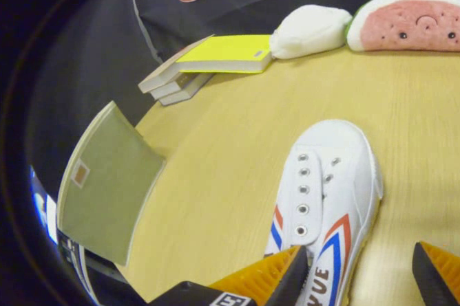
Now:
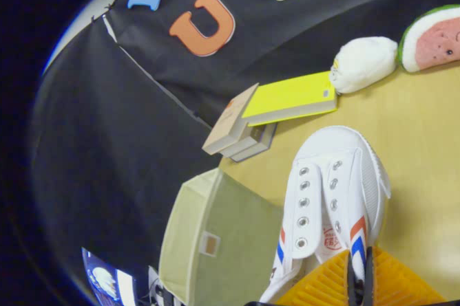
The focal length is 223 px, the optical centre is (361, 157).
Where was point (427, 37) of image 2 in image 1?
[381, 13]
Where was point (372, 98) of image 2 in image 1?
[300, 68]
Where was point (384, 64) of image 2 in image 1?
[325, 35]
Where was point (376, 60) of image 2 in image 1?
[318, 28]
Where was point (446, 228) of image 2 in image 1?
hidden
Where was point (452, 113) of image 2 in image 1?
[366, 97]
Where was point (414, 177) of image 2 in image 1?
[275, 158]
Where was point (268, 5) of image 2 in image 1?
out of view
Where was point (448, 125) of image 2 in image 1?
[351, 109]
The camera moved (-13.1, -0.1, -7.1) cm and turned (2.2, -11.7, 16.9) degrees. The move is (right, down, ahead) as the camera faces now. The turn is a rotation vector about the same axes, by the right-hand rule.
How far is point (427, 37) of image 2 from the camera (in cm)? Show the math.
Same point in image 1: (381, 13)
Lens distortion: too large to triangulate
Estimated depth ~ 40.9 cm
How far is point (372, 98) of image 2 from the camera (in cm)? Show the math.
Same point in image 1: (300, 68)
Lens distortion: too large to triangulate
Estimated depth ~ 52.6 cm
